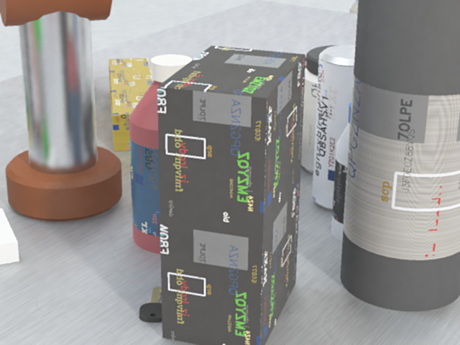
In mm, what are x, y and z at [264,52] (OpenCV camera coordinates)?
(22, -79, 594)

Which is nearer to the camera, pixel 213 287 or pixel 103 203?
pixel 213 287

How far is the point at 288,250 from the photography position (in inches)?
24.29

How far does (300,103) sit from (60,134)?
233mm

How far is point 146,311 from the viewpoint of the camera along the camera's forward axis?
0.613m

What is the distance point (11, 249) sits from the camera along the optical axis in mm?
678

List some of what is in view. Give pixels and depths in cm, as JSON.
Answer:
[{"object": "box", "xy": [229, 193], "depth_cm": 53.5}]

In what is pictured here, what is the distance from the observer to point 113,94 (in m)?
0.941

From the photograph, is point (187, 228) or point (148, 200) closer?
point (187, 228)

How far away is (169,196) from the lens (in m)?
0.549

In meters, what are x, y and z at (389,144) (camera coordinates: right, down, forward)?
(0.103, -0.018, 0.584)

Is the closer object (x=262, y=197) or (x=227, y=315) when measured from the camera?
(x=262, y=197)

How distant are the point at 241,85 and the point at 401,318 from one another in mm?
206

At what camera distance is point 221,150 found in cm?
52.7

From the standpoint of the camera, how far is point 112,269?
675 mm

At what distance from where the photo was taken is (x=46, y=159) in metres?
0.747

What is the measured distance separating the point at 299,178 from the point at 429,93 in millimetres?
109

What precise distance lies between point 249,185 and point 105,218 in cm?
25.5
